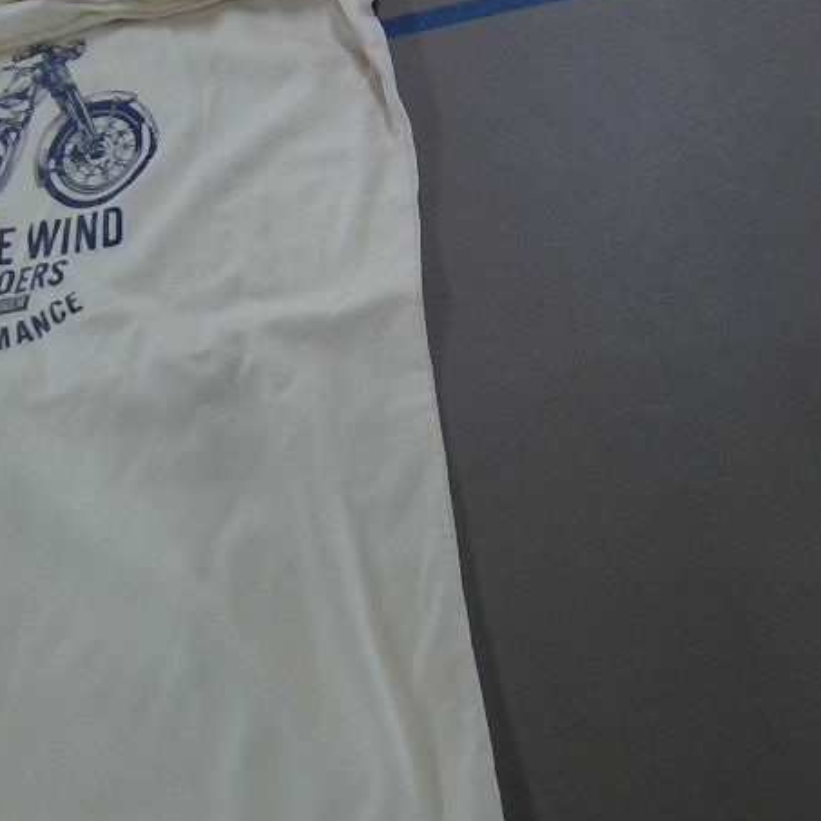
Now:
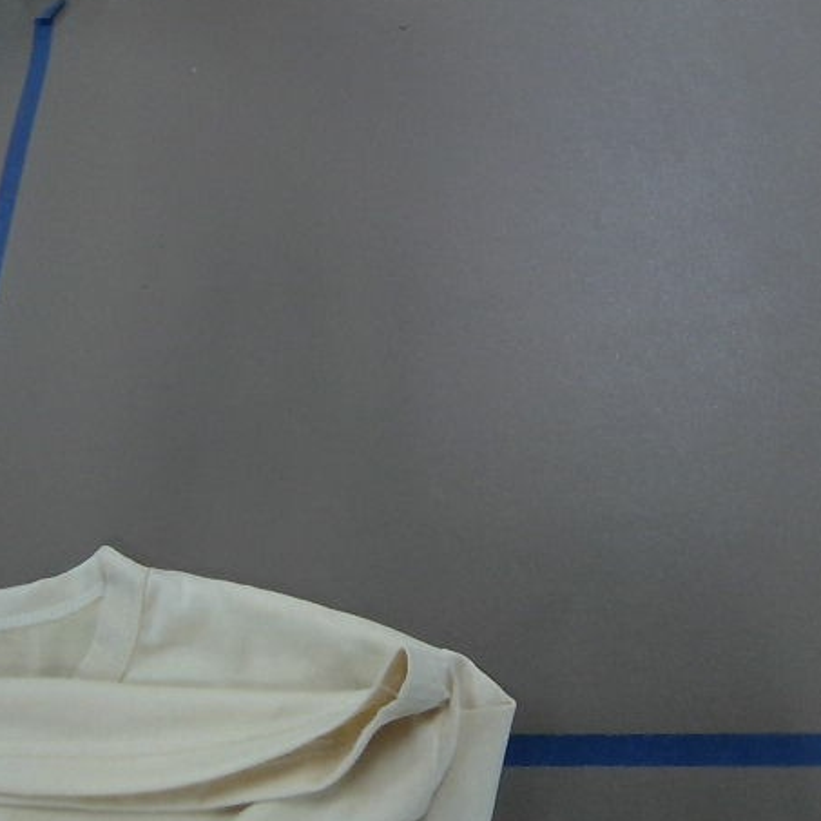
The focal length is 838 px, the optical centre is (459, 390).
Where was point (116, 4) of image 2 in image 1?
out of view
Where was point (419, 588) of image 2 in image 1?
out of view
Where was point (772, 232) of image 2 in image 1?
out of view
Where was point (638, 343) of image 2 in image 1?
out of view
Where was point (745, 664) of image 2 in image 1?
out of view
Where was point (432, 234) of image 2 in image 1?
out of view
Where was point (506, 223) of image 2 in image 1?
out of view
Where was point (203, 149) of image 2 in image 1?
out of view
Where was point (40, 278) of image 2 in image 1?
out of view
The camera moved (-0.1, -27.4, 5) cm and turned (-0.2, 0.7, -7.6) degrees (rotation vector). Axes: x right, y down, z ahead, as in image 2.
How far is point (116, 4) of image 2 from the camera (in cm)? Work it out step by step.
Same point in image 1: out of view, so can't triangulate
Depth by eye ≈ 42.9 cm
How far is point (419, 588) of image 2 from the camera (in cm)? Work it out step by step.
Same point in image 1: out of view, so can't triangulate
Depth by eye ≈ 30.7 cm
